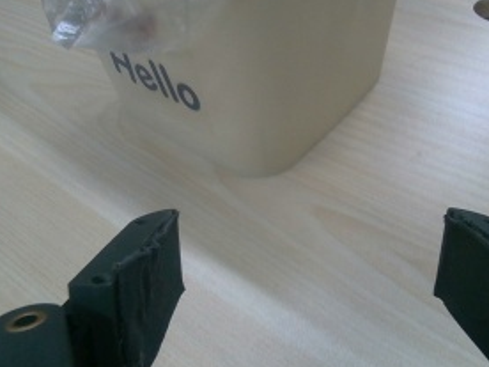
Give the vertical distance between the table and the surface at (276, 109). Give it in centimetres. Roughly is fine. ~5 centimetres
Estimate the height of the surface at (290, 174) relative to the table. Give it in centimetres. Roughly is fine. ~0 centimetres
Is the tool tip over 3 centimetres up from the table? Yes
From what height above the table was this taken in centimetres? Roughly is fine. ~16 centimetres
